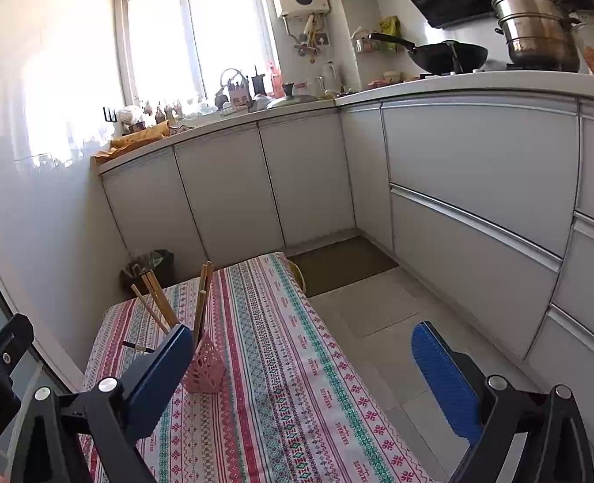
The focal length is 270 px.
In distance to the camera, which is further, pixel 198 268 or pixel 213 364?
pixel 198 268

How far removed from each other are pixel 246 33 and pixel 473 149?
1.701 meters

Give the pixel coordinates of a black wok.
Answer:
(450,56)

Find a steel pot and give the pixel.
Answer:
(534, 30)

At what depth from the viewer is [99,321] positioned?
0.743 m

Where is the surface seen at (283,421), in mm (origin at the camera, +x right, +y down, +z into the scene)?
(-22, 263, 336)

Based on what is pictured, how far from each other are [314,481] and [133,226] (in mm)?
1247

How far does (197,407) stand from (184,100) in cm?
172.7

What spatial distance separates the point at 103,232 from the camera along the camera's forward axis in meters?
0.951

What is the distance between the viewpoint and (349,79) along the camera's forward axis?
1430mm

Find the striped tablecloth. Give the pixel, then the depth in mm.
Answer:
(291, 401), 369 mm

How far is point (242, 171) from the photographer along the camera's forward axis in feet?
3.881

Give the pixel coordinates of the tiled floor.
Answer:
(375, 313)

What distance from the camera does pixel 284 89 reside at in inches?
48.70

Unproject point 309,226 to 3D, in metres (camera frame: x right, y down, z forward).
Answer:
(0.064, -0.078, 1.374)

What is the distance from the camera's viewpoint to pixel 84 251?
77.5 cm

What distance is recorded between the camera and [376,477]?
0.746ft

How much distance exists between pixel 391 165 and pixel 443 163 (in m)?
0.285

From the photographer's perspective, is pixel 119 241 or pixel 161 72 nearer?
pixel 119 241

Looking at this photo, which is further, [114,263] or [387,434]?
[114,263]

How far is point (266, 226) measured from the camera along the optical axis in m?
1.311
